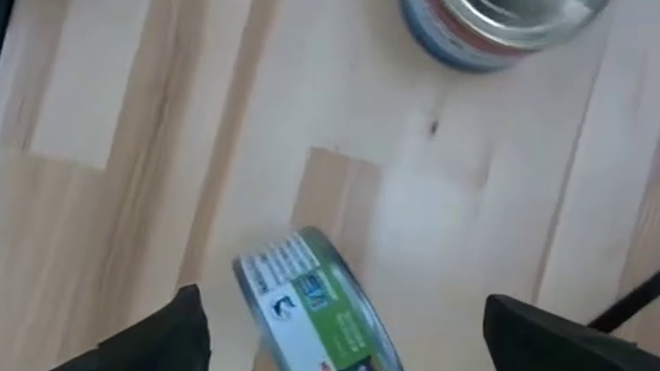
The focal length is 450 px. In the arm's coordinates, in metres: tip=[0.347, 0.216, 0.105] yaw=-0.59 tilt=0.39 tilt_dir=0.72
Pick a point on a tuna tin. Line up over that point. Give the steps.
Tuna tin: pixel (327, 341)
Where the gripper would land: (336, 293)
Offset right in the picture ≈ -0.003 m
Offset up in the picture ≈ -0.013 m
Picture right, in the arm's axes = (cos(yaw), sin(yaw)) = (cos(-0.59), sin(-0.59)) = (0.831, -0.556)
Picture up, in the arm's axes = (-sin(yaw), cos(yaw)) = (0.556, 0.831)
Move = offset right * picture right + offset up * picture up = -0.003 * (0.831, -0.556) + (-0.013) * (0.556, 0.831) = (-0.010, -0.009) m
New position = tip + move = (0.347, 0.216) + (-0.010, -0.009) = (0.337, 0.207) m
Distance to move = sqrt((-0.010)^2 + (-0.009)^2) = 0.013 m
Lined up before moving (within 0.02 m)? 0.013 < 0.02, so yes
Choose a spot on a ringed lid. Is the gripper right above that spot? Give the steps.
Ringed lid: pixel (524, 15)
Where the gripper would land: (336, 293)
Offset right in the picture ≈ 0.083 m
Offset up in the picture ≈ 0.108 m
Picture right, in the arm's axes = (cos(yaw), sin(yaw)) = (cos(-0.59), sin(-0.59)) = (0.831, -0.556)
Picture up, in the arm's axes = (-sin(yaw), cos(yaw)) = (0.556, 0.831)
Move = offset right * picture right + offset up * picture up = 0.083 * (0.831, -0.556) + 0.108 * (0.556, 0.831) = (0.129, 0.044) m
New position = tip + move = (0.347, 0.216) + (0.129, 0.044) = (0.476, 0.260) m
Distance to move = sqrt(0.129^2 + 0.044^2) = 0.136 m
Lined up (within 0.02 m)? 0.136 >= 0.02, so no
